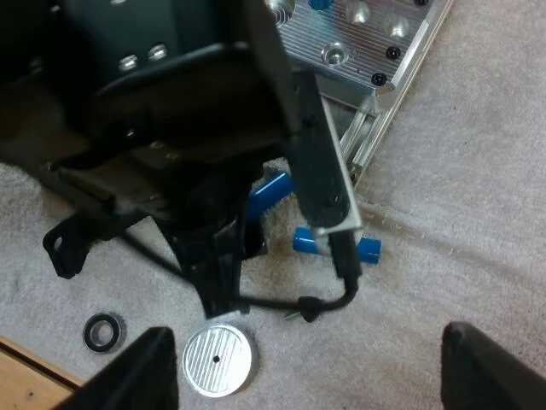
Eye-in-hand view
Q1. Let me know whether the cylinders at <368, 250> is farther from the camera than 17 cm. (Y/N)
A1. Y.

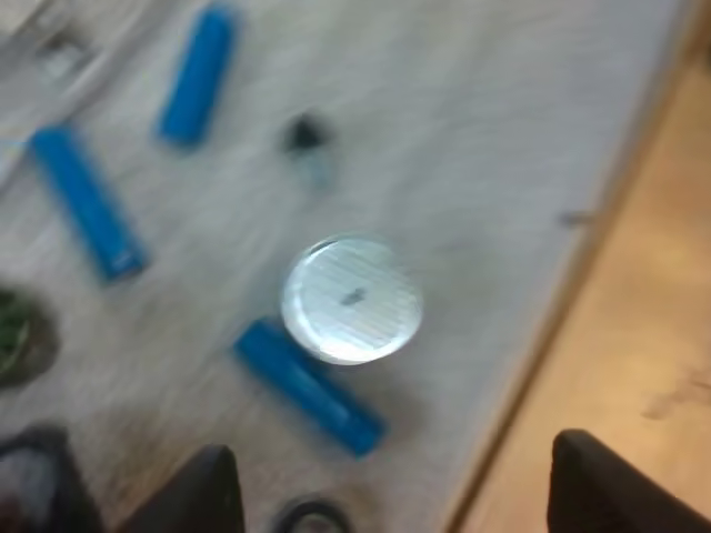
Q2. Let me know whether the mat at <477, 133> is farther from the camera than 50 cm. (Y/N)
A2. N.

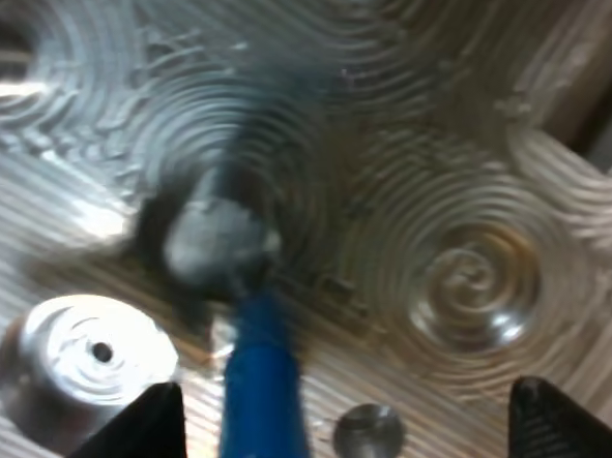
Q3. Let me know whether the fixture at <470, 142> is farther from the camera than 10 cm. (Y/N)
A3. Y.

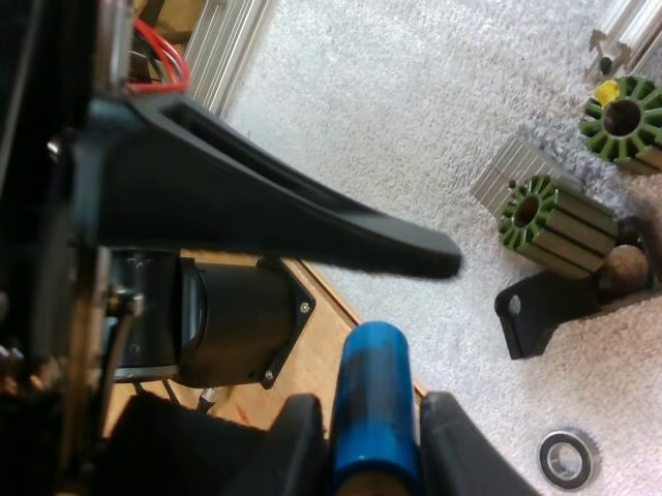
Q4. Let me know whether the spot at pixel <506, 60> is farther from the camera than 60 cm. (Y/N)
A4. N.

